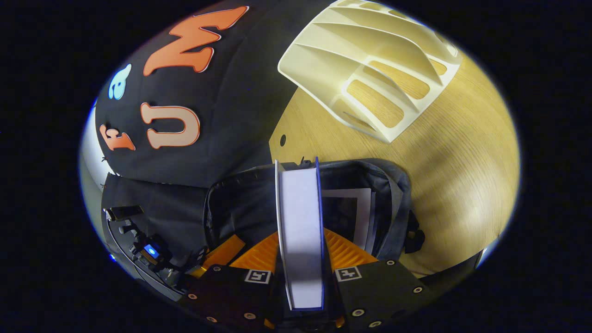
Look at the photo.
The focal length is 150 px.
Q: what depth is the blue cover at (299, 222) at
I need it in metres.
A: 0.113
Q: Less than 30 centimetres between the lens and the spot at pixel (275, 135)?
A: No.
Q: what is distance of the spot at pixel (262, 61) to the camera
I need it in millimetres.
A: 374
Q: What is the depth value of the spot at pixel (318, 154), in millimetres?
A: 422
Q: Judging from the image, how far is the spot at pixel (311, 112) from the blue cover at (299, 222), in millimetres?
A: 442
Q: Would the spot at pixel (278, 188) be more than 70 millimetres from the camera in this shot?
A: Yes.
